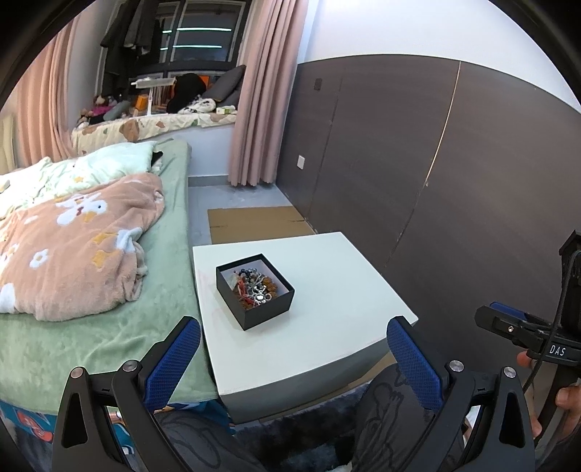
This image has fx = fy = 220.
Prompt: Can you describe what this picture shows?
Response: A bedroom with a green-covered bed, a white table holding a dark box of small items, a dark wall panel, pink curtains by a window, and black and blue gripper jaws in the foreground.

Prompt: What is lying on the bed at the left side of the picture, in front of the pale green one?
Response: It is a pink blanket or pillow with a white flower pattern.

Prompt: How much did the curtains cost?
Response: The photo can't tell me that.

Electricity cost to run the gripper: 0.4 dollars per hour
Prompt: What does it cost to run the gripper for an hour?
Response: 0.4 dollars

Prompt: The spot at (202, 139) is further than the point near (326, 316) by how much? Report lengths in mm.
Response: 1119 millimeters

